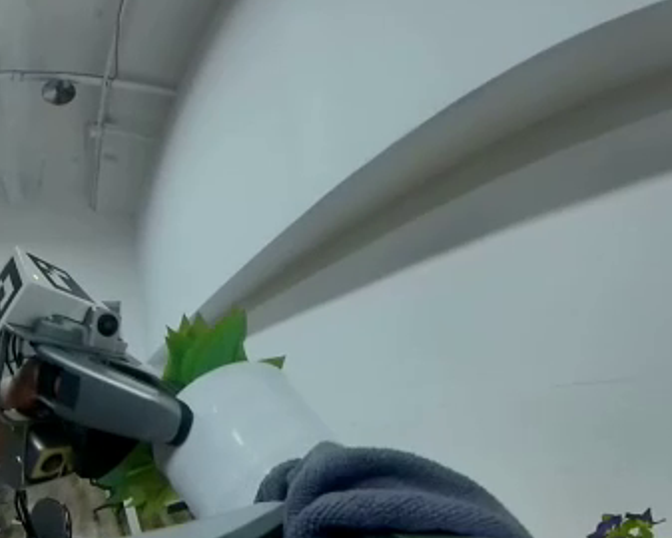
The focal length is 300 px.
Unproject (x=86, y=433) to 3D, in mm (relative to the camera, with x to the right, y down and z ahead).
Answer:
(-161, 94, 137)

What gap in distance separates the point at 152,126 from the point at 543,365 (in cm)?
271.7

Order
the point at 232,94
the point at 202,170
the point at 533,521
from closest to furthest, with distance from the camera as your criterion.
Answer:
the point at 533,521 → the point at 232,94 → the point at 202,170

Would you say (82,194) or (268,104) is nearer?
(268,104)

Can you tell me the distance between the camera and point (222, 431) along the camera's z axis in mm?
124

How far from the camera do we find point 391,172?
1.933 feet

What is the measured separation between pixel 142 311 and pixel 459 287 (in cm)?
278.7

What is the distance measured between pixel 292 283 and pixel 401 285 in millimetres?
419

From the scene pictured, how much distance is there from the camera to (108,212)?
2.811 meters

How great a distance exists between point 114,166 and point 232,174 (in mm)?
2124

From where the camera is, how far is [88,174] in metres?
2.456

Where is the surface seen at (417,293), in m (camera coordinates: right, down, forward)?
(0.172, 0.048, 0.631)

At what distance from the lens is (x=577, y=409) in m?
0.374

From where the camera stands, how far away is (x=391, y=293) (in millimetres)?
681

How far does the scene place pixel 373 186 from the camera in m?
0.624

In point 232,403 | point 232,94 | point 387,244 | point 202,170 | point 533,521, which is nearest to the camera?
point 232,403

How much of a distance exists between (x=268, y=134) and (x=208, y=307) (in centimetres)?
73.4

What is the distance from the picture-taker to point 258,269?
0.939m

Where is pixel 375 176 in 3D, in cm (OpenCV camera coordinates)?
(7.5, -17.8, 59.3)

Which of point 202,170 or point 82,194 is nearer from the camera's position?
point 202,170

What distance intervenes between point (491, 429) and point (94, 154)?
3.148 metres

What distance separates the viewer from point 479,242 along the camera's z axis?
54.5 centimetres

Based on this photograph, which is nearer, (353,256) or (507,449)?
(507,449)
